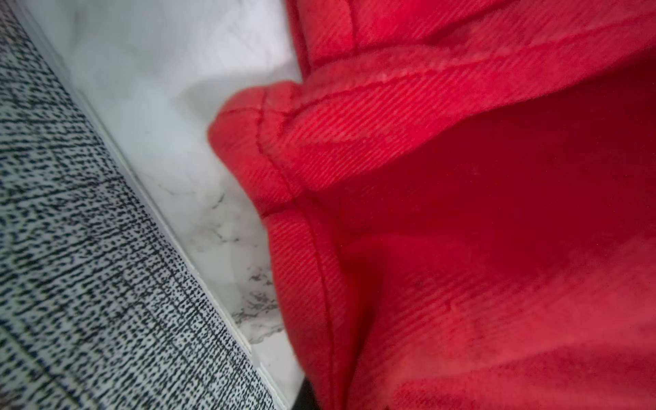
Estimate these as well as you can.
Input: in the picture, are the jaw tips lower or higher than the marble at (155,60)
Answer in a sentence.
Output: The jaw tips are lower in the picture.
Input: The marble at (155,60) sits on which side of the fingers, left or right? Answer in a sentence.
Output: The lateral correction needed for the marble at (155,60) is to the left.
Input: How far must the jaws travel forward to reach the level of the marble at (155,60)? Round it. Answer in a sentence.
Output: To be level with the marble at (155,60), the gripper must still advance 3 centimeters.
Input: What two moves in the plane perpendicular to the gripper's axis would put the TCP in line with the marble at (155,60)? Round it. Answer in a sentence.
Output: To center the marble at (155,60) on the tool axis, the gripper moves 6 centimeters left and 9 centimeters up.
